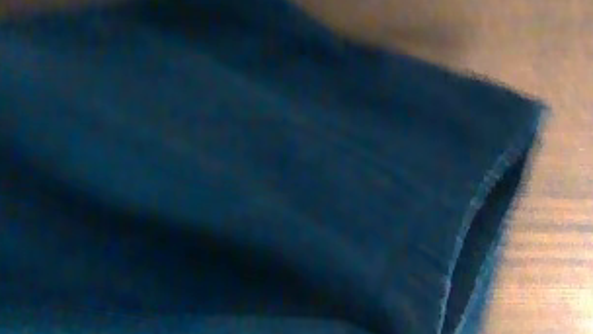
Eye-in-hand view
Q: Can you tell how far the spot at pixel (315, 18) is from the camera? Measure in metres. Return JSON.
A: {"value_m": 0.371}
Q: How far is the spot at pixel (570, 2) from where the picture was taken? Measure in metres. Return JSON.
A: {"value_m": 0.331}
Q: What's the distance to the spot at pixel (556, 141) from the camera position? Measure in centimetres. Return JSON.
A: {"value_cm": 33.9}
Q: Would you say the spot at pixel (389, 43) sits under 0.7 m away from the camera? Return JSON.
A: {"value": true}
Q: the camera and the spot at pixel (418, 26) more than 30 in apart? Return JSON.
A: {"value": false}
